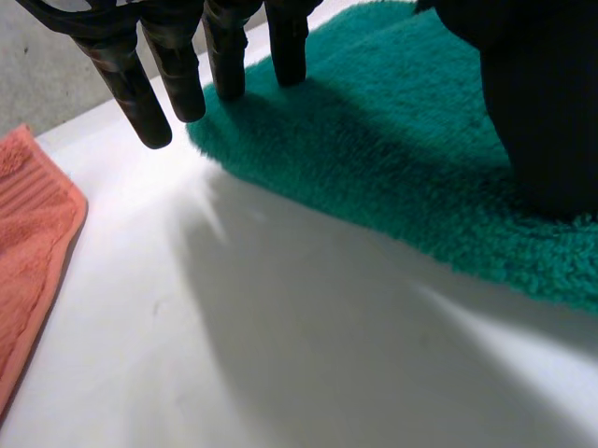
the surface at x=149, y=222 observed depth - 21.7 centimeters
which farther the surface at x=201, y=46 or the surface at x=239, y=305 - the surface at x=201, y=46
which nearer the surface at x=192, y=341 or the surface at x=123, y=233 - the surface at x=192, y=341
